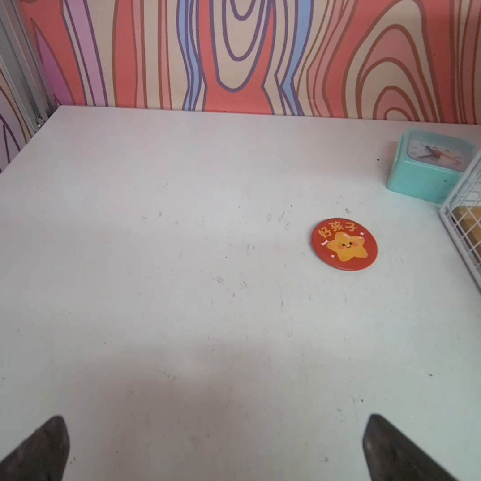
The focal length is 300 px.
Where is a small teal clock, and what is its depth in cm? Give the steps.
Position in the image: (434, 157)
Edge pixels: (422, 198), (440, 134)
Apparent size = sqrt((440 - 422)^2 + (198 - 134)^2) = 66 px
Actual size: about 6.1 cm
Distance = focal length * actual size / apparent size = 300 * 6.1 / 66 = 27.7 cm
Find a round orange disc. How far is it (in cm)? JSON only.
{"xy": [342, 239], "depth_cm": 23.6}
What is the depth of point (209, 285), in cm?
21.8
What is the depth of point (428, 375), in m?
0.177
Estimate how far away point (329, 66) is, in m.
0.367
